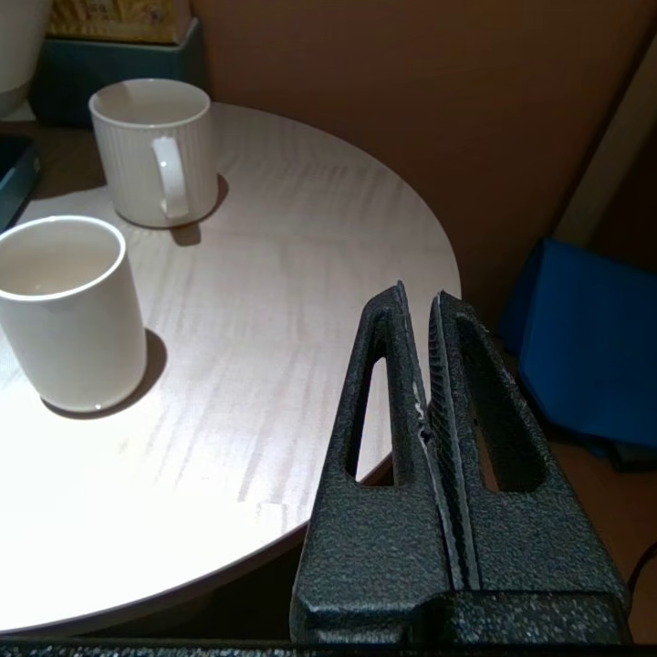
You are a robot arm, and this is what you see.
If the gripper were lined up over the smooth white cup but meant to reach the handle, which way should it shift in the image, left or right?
Right.
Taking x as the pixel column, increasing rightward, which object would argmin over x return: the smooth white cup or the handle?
The smooth white cup.
